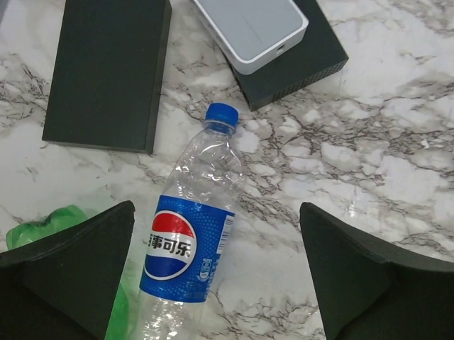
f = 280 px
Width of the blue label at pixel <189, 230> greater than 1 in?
Yes
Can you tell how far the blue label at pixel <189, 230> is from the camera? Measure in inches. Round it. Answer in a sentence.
The blue label at pixel <189, 230> sits 9 in from the camera.
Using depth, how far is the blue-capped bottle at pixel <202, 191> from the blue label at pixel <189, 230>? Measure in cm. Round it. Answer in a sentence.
The real-world distance between the blue-capped bottle at pixel <202, 191> and the blue label at pixel <189, 230> is approximately 3 cm.
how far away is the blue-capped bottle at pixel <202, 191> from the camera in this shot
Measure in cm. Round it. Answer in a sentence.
In camera coordinates, the blue-capped bottle at pixel <202, 191> has a depth of 23 cm.
